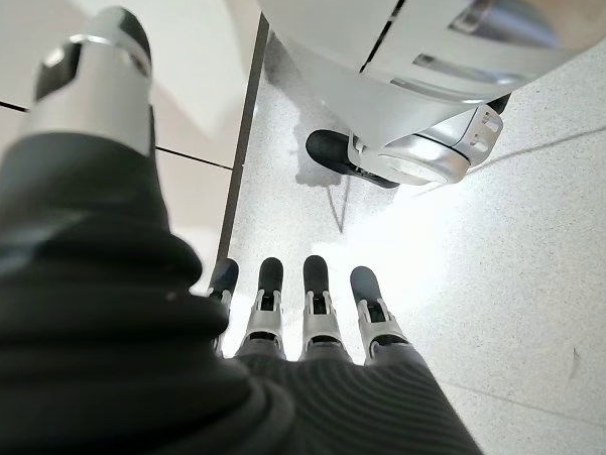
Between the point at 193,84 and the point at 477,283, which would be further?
the point at 477,283

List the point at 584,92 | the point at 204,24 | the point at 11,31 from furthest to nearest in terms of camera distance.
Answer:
the point at 584,92
the point at 204,24
the point at 11,31

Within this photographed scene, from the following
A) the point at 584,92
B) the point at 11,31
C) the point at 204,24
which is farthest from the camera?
the point at 584,92

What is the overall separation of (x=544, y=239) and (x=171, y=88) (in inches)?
25.22

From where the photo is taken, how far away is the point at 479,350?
0.608 meters

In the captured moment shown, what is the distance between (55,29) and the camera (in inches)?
8.76

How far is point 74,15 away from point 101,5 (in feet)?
0.096

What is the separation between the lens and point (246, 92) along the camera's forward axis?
55.4cm

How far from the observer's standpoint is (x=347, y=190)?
594 millimetres

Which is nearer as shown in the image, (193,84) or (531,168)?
(193,84)

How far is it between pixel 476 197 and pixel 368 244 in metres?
0.204

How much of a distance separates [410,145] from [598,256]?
496mm

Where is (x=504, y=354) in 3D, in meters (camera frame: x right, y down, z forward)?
(0.353, 0.221, 0.606)

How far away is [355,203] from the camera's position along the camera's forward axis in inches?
23.39

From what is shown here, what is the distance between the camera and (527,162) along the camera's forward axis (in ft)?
1.880

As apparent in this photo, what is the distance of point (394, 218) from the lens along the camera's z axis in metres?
0.594

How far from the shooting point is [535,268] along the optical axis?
23.20 inches

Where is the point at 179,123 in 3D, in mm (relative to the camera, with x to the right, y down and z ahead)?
(-156, -132, 385)

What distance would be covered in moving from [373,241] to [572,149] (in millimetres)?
363

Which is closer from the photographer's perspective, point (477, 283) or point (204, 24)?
point (204, 24)

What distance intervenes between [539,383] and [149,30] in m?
0.794

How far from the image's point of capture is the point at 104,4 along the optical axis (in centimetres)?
25.2

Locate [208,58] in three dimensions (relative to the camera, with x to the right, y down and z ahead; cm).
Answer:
(-12.8, -22.9, 40.8)
